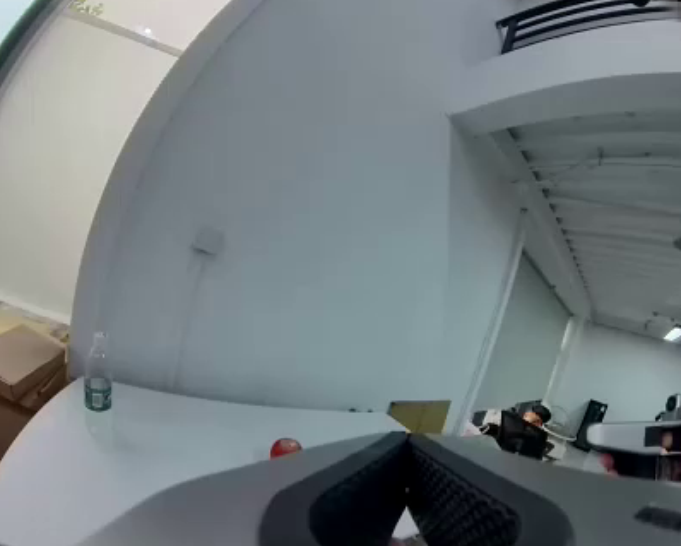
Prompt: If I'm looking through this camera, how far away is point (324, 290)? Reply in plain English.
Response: Its depth is about 105.2 cm.

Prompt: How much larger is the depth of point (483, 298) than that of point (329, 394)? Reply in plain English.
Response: The gap is 58.0 cm.

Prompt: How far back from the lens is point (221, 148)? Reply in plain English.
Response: I'd estimate 82.3 cm.

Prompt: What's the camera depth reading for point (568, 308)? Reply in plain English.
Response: 365.6 cm.

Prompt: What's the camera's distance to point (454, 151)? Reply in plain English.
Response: Roughly 135.5 cm from the viewpoint.

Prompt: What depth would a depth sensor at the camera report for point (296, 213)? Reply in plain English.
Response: I'd estimate 97.0 cm.

